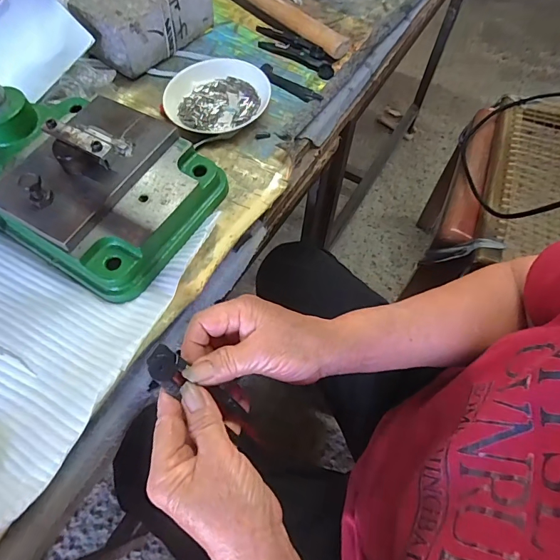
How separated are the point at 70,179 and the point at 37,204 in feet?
0.114

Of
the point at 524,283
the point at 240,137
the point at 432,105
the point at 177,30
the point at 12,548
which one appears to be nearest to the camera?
the point at 12,548

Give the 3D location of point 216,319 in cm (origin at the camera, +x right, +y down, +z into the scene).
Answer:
(-4.6, 2.7, 28.6)

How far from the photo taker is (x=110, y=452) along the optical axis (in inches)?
12.52

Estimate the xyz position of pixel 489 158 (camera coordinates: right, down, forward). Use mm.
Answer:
(313, -184, 599)

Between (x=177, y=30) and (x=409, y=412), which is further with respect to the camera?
(x=177, y=30)

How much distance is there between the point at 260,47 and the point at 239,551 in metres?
0.516

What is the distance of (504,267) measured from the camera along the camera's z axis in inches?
13.69

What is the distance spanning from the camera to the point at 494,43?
121.1 centimetres

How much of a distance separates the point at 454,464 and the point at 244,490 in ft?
0.427

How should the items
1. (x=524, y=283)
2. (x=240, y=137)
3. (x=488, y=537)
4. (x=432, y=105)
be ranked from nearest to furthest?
(x=488, y=537)
(x=524, y=283)
(x=240, y=137)
(x=432, y=105)

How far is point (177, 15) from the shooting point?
451mm

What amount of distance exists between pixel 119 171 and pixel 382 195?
838 mm

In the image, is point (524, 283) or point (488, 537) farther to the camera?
point (524, 283)

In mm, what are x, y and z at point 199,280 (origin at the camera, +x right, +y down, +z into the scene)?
(-70, -1, 344)

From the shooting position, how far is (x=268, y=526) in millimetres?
236

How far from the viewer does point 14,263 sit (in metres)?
0.345

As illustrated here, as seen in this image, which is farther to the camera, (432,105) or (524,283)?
(432,105)

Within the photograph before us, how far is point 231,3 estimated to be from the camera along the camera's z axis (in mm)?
521

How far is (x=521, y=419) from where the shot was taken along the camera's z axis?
0.233 meters

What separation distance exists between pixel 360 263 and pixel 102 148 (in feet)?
2.404

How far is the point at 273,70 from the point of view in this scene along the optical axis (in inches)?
18.52

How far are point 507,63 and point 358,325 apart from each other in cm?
129.4
